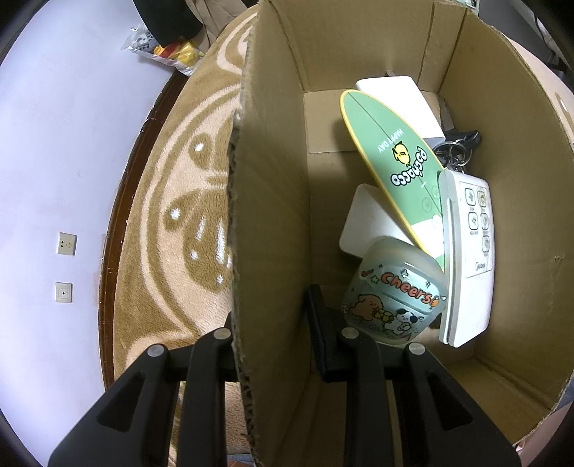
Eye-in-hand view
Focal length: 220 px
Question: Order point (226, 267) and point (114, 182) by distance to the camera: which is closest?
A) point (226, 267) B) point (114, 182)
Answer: A)

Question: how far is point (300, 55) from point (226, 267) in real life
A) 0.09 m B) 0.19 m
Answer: B)

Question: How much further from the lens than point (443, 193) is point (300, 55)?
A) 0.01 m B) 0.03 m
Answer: B)

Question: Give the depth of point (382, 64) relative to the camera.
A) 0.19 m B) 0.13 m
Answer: B)

